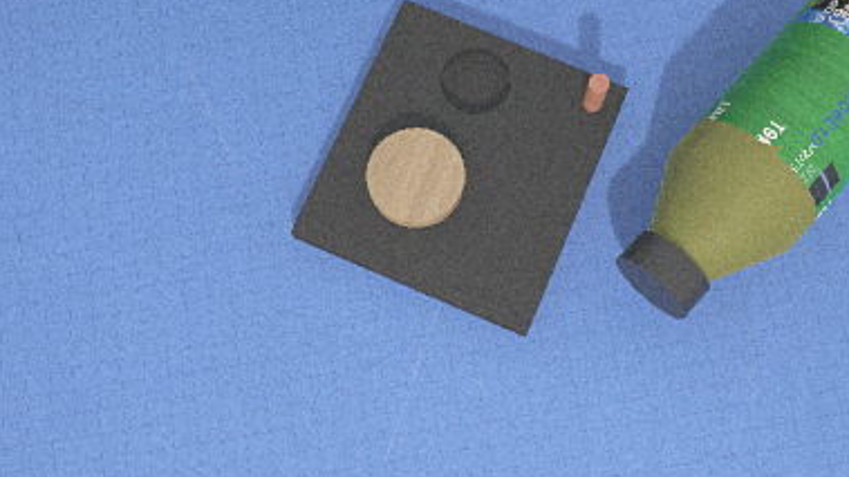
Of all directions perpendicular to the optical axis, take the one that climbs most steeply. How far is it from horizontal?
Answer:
13°
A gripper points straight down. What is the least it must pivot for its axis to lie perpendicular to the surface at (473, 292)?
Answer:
1°
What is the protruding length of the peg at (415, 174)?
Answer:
7 millimetres
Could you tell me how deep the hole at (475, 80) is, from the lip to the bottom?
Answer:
6 millimetres
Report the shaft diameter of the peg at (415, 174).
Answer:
35 millimetres
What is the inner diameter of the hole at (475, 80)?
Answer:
27 millimetres
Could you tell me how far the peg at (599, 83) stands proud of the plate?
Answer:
20 millimetres
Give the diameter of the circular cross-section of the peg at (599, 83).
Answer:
7 millimetres
